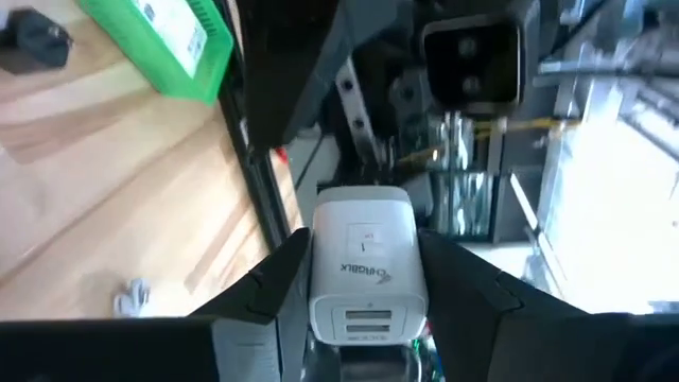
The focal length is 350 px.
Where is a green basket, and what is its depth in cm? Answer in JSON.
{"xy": [150, 44], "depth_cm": 31.8}
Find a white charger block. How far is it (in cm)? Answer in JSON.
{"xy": [368, 301], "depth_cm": 8.6}
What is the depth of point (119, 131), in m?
0.320
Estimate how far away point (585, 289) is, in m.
3.456
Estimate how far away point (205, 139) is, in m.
0.453
